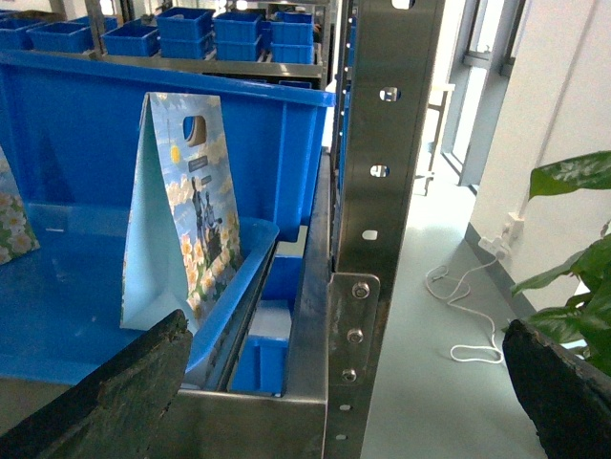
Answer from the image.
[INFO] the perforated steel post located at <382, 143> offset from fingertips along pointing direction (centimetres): 17.0
